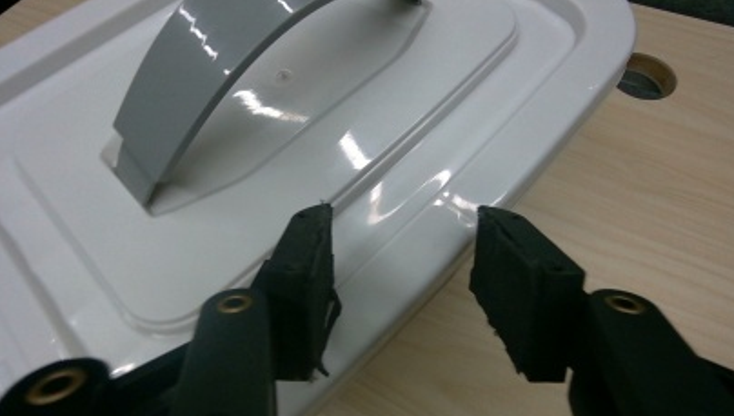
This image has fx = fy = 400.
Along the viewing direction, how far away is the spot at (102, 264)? Approx. 7.0 in.
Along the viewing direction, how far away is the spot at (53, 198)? Approx. 7.6 in.
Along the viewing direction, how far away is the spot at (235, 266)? Approx. 6.8 in.
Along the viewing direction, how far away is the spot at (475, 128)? Approx. 7.3 in.
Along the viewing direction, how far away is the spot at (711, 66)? Approx. 11.9 in.
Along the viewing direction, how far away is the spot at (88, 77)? Approx. 9.1 in.
